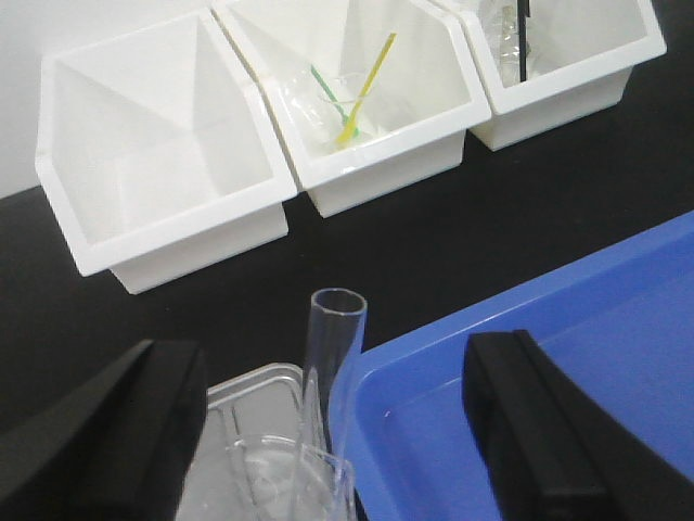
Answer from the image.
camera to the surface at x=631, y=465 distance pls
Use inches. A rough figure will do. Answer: About 3 inches from the camera.
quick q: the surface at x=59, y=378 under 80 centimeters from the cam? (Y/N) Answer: Y.
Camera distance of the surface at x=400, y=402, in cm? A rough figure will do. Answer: About 31 centimeters.
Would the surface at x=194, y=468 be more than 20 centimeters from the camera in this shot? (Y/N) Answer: Y.
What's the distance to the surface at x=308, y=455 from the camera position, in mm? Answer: I'd estimate 210 millimeters.
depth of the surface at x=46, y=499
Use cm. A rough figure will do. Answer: Around 7 centimeters.
